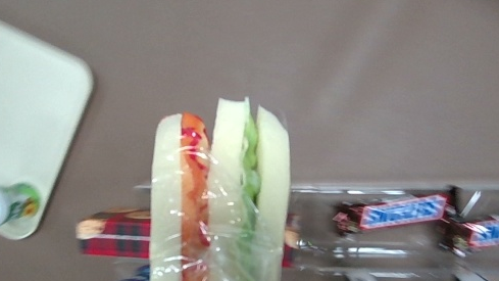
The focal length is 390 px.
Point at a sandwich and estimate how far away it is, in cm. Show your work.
Pixel: (218, 271)
Edge pixels: (149, 264), (281, 268)
Apparent span = √((281 - 149)² + (268 - 264)²) = 132 px
Real span ≈ 4.4 cm
Depth = focal length · real span / apparent span = 390 · 4.4 / 132 = 13.0 cm
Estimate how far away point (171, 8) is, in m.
0.508
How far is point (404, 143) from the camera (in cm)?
48.3
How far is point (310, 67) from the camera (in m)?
0.491
